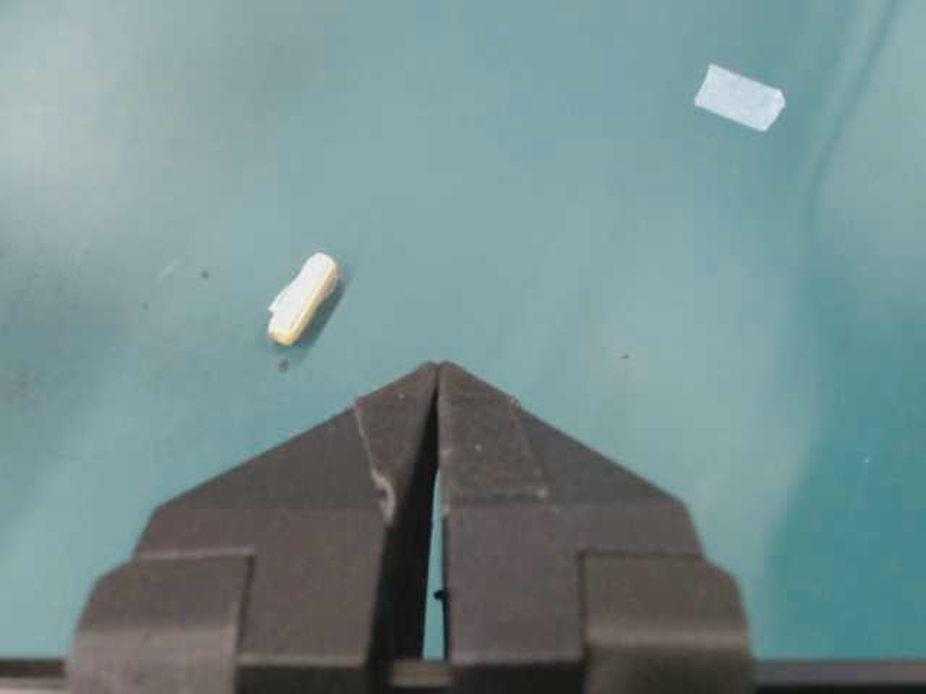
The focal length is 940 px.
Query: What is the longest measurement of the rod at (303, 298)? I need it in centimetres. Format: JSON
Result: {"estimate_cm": 2.5}
